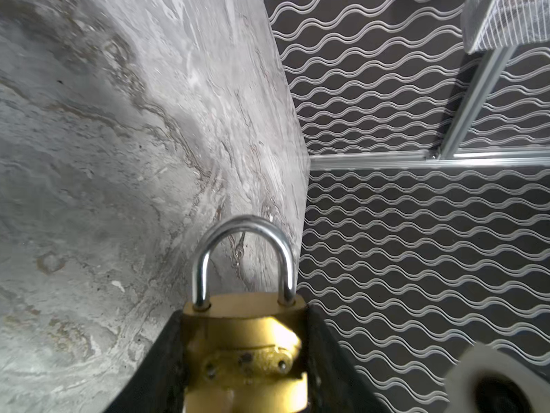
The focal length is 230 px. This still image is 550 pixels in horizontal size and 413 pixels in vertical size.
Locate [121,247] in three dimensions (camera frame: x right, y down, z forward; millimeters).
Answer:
(-118, 29, 165)

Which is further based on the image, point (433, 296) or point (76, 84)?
point (433, 296)

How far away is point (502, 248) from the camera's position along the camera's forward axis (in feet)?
2.143

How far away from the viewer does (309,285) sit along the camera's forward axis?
0.749 m

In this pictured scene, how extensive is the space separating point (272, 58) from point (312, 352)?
19.07 inches

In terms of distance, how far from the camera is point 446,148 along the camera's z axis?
0.711 m

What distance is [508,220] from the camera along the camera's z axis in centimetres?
67.5

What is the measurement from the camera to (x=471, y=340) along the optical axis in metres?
0.600

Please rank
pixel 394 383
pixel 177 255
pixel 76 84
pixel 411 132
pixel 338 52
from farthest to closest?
1. pixel 411 132
2. pixel 394 383
3. pixel 338 52
4. pixel 177 255
5. pixel 76 84

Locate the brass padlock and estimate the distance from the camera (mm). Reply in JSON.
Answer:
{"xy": [245, 343], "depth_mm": 80}

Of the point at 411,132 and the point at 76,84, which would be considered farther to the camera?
the point at 411,132

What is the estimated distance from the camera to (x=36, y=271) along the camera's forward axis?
0.383ft

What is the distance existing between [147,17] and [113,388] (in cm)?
27.4

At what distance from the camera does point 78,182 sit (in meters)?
0.134

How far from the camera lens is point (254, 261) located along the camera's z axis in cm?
40.8

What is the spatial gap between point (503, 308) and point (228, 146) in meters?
0.716

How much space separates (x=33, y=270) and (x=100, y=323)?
59mm

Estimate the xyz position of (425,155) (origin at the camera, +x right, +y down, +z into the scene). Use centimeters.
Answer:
(46.5, -15.4, 78.0)
